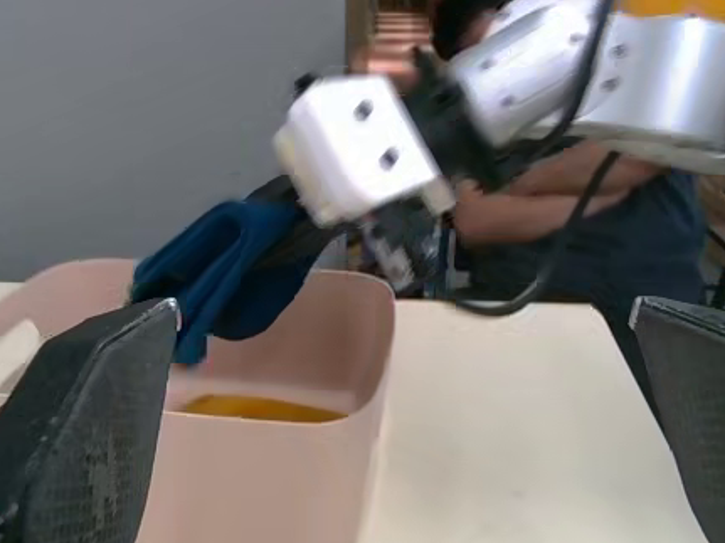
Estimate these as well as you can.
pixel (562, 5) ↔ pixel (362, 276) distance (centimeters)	20.9
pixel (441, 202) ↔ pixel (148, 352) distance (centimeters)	18.0
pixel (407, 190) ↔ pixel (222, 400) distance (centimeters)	19.7
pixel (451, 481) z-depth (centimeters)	39.7
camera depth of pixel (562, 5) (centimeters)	26.5
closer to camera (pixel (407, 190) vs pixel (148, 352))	pixel (148, 352)
